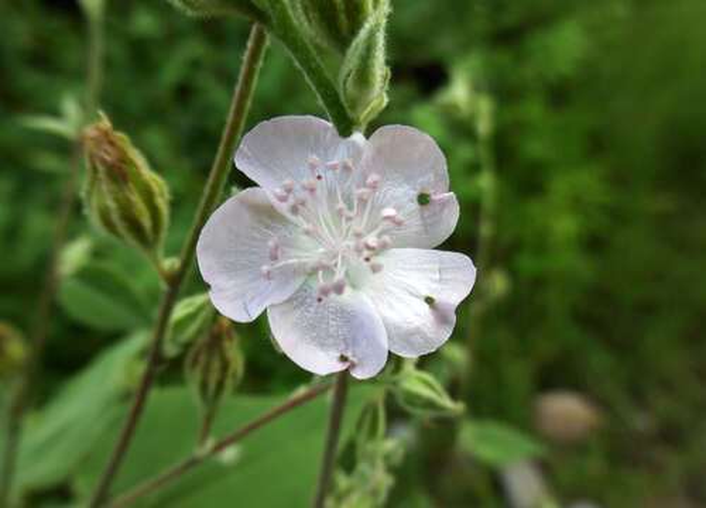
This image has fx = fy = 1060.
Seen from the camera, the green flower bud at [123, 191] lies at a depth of 0.117 m.
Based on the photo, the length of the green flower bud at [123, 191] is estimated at 0.017 m.
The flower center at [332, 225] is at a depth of 0.113 m.
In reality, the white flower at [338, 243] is 0.028 m wide.
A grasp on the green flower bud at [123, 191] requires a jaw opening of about 0.009 m.
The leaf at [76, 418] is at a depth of 0.172 m.
